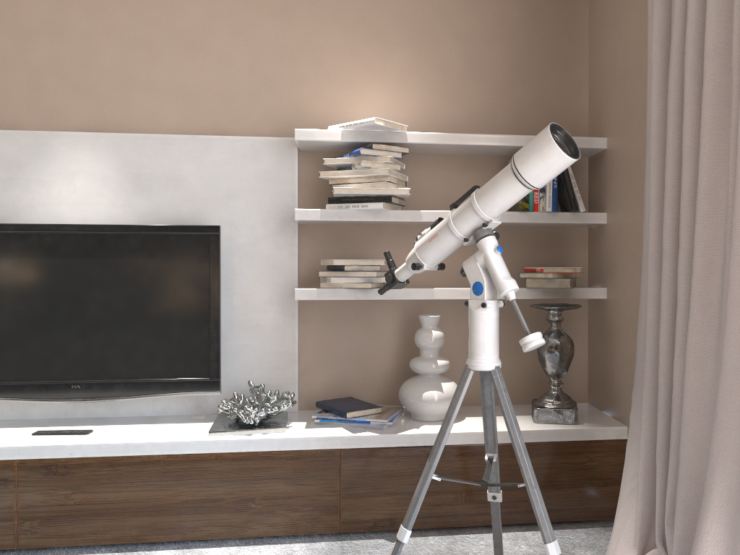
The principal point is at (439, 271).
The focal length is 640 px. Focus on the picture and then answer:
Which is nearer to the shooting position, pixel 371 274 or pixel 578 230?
pixel 371 274

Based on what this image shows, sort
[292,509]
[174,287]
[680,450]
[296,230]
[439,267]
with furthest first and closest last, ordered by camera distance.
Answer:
[296,230] > [174,287] > [292,509] > [439,267] > [680,450]

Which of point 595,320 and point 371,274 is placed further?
point 595,320

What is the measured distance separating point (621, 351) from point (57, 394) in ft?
7.46

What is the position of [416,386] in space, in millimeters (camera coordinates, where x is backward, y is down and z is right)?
(-2601, 474, -96)

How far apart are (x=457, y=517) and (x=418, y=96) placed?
181cm

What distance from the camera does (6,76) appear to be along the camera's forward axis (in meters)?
2.67

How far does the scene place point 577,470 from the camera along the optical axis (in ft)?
8.28

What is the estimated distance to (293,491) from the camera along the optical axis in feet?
7.82

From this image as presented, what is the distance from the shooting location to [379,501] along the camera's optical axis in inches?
95.5

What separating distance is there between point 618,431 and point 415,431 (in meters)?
0.81

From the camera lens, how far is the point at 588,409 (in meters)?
2.86

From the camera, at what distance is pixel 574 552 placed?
7.51 ft

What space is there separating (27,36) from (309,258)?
1494mm

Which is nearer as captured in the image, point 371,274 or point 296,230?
point 371,274

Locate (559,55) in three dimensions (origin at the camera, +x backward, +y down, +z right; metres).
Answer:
(-2.97, -1.01, 0.56)

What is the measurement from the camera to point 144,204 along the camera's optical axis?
106 inches

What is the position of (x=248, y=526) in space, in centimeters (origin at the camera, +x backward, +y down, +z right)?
(-237, 95, -71)

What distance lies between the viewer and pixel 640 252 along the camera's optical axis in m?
2.44

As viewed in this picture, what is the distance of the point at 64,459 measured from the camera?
228cm

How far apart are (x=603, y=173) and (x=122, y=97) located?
6.91ft

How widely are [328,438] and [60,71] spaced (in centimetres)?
192

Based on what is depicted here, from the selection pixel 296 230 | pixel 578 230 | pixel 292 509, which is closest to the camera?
pixel 292 509
